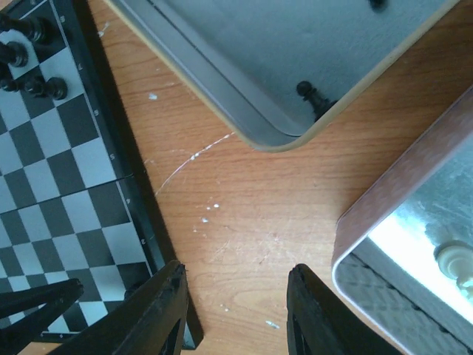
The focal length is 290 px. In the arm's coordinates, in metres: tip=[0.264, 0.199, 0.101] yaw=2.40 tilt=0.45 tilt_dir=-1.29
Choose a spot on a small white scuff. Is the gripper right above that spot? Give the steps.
Small white scuff: pixel (107, 24)
Going straight down, the gripper lands at: (297, 195)
Error right in the picture ≈ -0.133 m
Error up in the picture ≈ 0.108 m
Picture right, in the arm's axes = (cos(yaw), sin(yaw)) = (cos(2.40), sin(2.40)) = (-0.737, 0.675)
Picture up, in the arm's axes = (-sin(yaw), cos(yaw)) = (-0.675, -0.737)
Move = error right × picture right + error up × picture up = -0.133 × (-0.737, 0.675) + 0.108 × (-0.675, -0.737) = (0.025, -0.169) m
Goal = tip + move = (0.264, 0.199) + (0.025, -0.169) = (0.289, 0.030) m
Distance to move = √(0.025² + (-0.169)²) = 0.171 m
Lined up (within 0.02 m)? 0.171 ≥ 0.02, so no
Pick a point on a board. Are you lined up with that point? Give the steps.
Board: pixel (81, 217)
Going straight down, the gripper lands at: (297, 195)
Error right in the picture ≈ -0.167 m
Error up in the picture ≈ -0.032 m
Picture right, in the arm's axes = (cos(yaw), sin(yaw)) = (cos(2.40), sin(2.40)) = (-0.737, 0.675)
Picture up, in the arm's axes = (-sin(yaw), cos(yaw)) = (-0.675, -0.737)
Move = error right × picture right + error up × picture up = -0.167 × (-0.737, 0.675) + (-0.032) × (-0.675, -0.737) = (0.145, -0.089) m
Goal = tip + move = (0.264, 0.199) + (0.145, -0.089) = (0.409, 0.110) m
Distance to move = √(0.145² + (-0.089)²) = 0.170 m
Lined up (within 0.02 m)? 0.170 ≥ 0.02, so no
